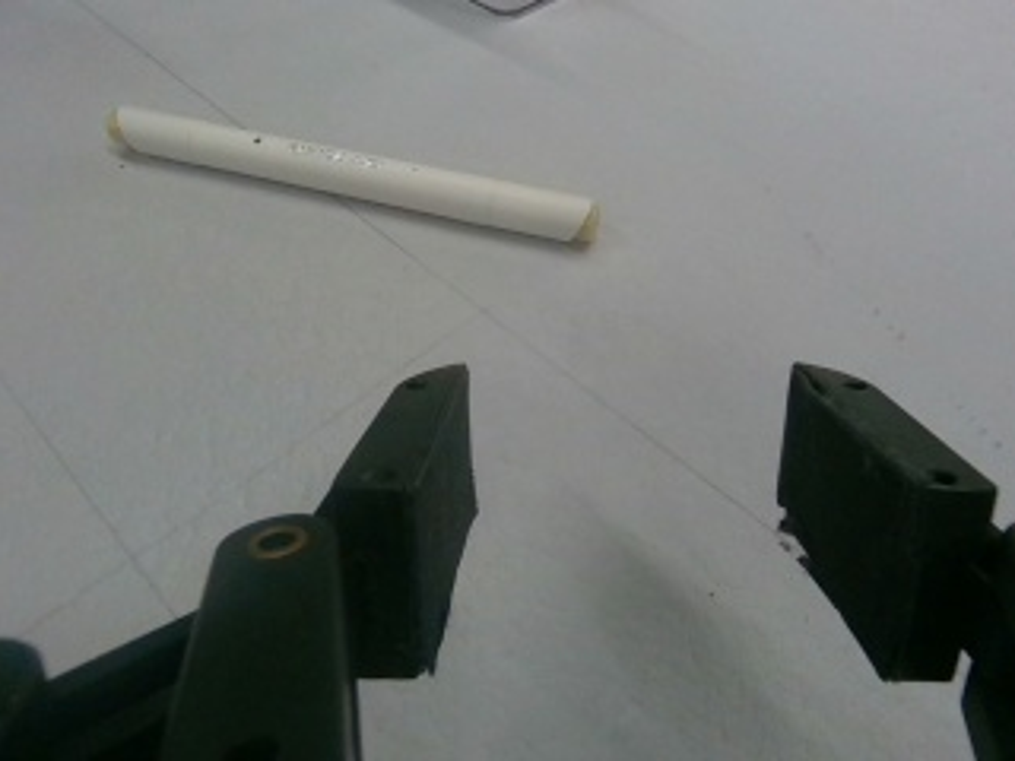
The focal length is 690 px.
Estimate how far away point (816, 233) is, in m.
0.202
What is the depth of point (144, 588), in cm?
12.9
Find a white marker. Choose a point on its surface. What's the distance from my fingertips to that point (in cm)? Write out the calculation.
Where the fingertips would meet: at (620, 432), depth ≈ 11.2 cm
White marker: at (353, 172), depth ≈ 19.1 cm
Ahead = object depth - fingertip depth = 19.1 - 11.2 = 7.9 cm
Right of the fingertips ≈ -6.8 cm
Down from the fingertips ≈ -6.6 cm
Straight-line distance = √(ahead² + right² + down²) = √(7.9² + (-6.8)² + (-6.6)²) = 12.3 cm
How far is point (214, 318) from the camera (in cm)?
16.9
